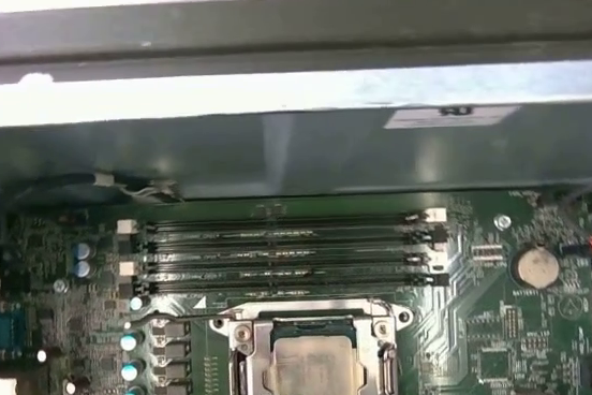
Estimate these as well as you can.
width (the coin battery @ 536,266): 0.9 in
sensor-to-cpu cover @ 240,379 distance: 8.4 in
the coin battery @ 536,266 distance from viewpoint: 8.2 in
